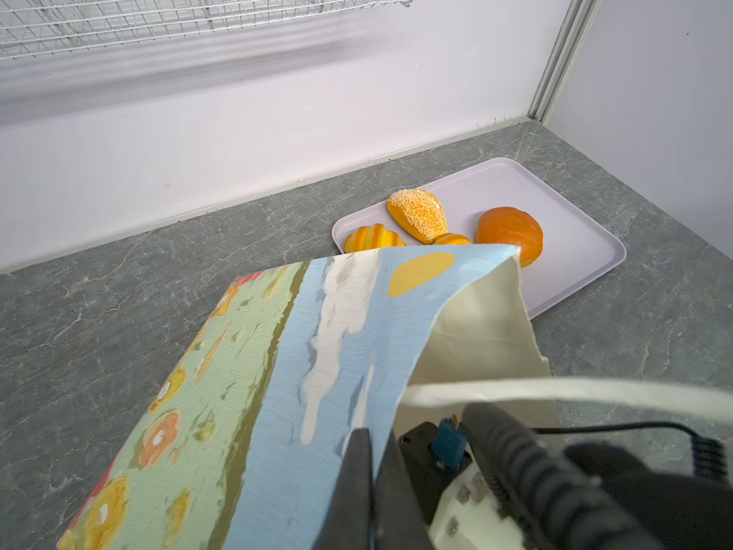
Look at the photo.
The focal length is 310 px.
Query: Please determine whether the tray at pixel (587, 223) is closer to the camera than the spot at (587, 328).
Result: No.
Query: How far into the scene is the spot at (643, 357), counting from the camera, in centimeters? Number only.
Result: 37.9
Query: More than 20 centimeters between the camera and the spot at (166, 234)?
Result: Yes.
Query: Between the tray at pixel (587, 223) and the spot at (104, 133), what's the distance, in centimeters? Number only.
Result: 72.7
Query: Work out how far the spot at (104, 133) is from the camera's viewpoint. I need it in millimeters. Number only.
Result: 419
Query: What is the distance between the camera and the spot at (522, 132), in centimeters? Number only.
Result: 66.4
